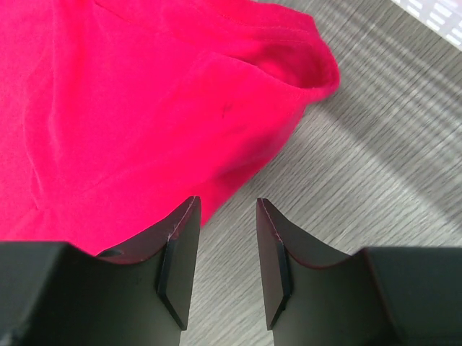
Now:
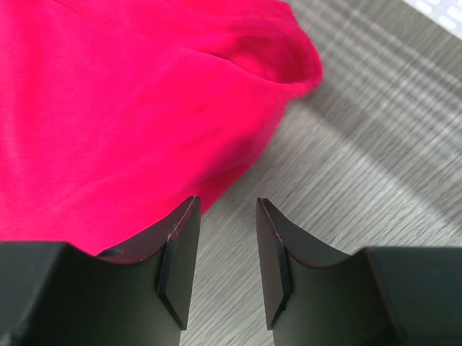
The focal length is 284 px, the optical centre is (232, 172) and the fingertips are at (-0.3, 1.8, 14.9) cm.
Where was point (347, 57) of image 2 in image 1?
[363, 66]
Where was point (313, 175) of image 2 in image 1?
[326, 172]
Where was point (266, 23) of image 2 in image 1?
[290, 33]
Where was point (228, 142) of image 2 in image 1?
[250, 139]
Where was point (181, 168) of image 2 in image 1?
[206, 161]
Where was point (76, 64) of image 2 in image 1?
[117, 64]
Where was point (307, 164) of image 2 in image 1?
[321, 162]
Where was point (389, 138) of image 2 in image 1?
[398, 141]
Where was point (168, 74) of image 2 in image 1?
[200, 77]
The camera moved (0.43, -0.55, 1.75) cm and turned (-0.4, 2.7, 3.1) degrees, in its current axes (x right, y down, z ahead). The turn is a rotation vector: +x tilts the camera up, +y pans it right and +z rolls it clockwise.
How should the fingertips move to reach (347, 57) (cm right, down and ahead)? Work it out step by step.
Same point in image 1: (363, 66)
Lens distortion: small
Without the rotation = (363, 66) rotated by (0.4, -2.7, -3.1) degrees = (342, 59)
Disparity in x = 342 − 347 = -5 px, too small to triangulate
Estimated depth ≈ 13.9 cm
Right of the camera = (x − centre x) × depth ÷ focal length = (347 − 232) × 13.9 ÷ 284 = 5.6 cm
Down from the camera = (y − centre y) × depth ÷ focal length = (57 − 172) × 13.9 ÷ 284 = -5.6 cm
From the fingertips = (right, down, depth) − fingertips = (5.6, -5.6, 13.9) − (-0.3, 1.8, 14.9) = (5.9, -7.4, -1.0) cm
Between the fingers? no
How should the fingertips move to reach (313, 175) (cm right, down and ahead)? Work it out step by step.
Same point in image 1: (326, 172)
Lens distortion: small
Without the rotation = (326, 172) rotated by (0.4, -2.7, -3.1) degrees = (311, 165)
Disparity in y = 165 − 175 = -10 px
Pixels from centre = 165 − 172 = -7 px
Depth = (focal length × move down − pixels from centre × move ahead) ÷ disparity = (284 × (-0.55) − (-7) × 1.75) ÷ (-10) = (-156.2 − (-12.25)) ÷ (-10) = -143.95 ÷ (-10) = 14.4 cm
Right of the camera = (x − centre x) × depth ÷ focal length = (313 − 232) × 14.4 ÷ 284 = 4.1 cm
Down from the camera = (y − centre y) × depth ÷ focal length = (175 − 172) × 14.4 ÷ 284 = 0.2 cm
From the fingertips = (right, down, depth) − fingertips = (4.1, 0.2, 14.4) − (-0.3, 1.8, 14.9) = (4.4, -1.6, -0.5) cm
Between the fingers? maybe
